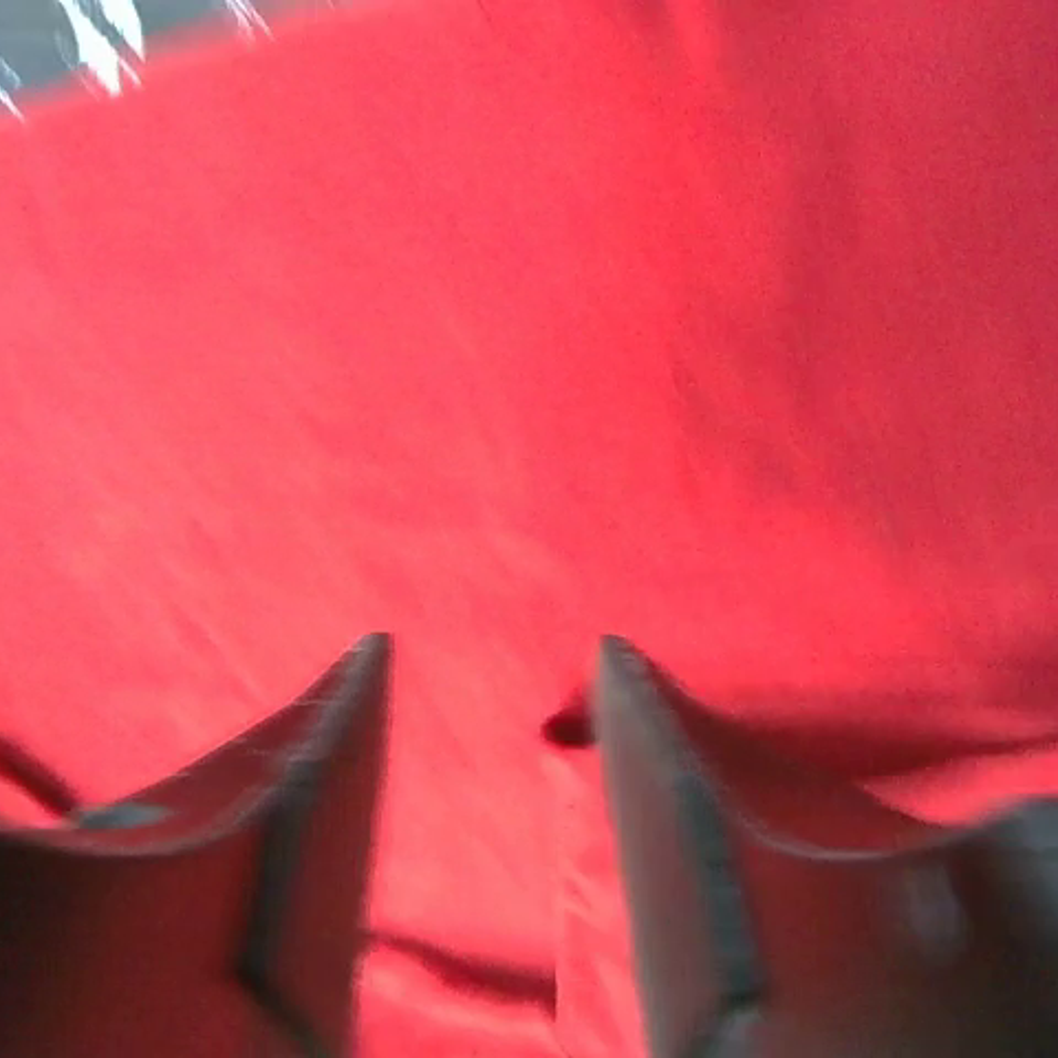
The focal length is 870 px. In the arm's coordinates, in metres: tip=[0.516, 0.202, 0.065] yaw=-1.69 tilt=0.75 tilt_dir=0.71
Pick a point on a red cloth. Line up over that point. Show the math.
Red cloth: pixel (746, 340)
Going straight down, the gripper lands at: (620, 556)
Offset right in the picture ≈ 0.023 m
Offset up in the picture ≈ 0.048 m
Picture right, in the arm's axes = (cos(yaw), sin(yaw)) = (cos(-1.69), sin(-1.69)) = (-0.119, -0.993)
Picture up, in the arm's axes = (-sin(yaw), cos(yaw)) = (0.993, -0.119)
Move = offset right × picture right + offset up × picture up = 0.023 × (-0.119, -0.993) + 0.048 × (0.993, -0.119) = (0.045, -0.029) m
Target = tip + move = (0.516, 0.202) + (0.045, -0.029) = (0.561, 0.173) m
Distance to move = √(0.045² + (-0.029)²) = 0.054 m
Lined up to begin with (within 0.02 m)? 0.054 ≥ 0.02, so no
